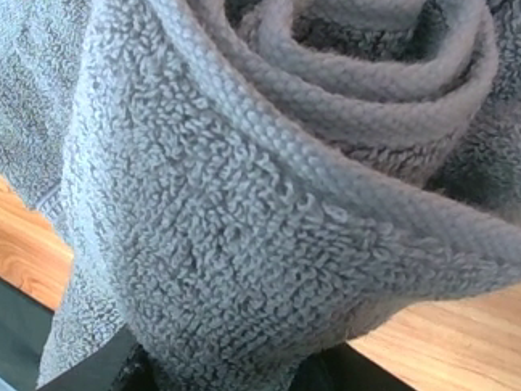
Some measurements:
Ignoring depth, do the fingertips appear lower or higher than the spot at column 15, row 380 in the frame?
higher
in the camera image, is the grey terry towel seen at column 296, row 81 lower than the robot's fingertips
no
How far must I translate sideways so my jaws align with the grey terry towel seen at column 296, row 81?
0.4 inches right
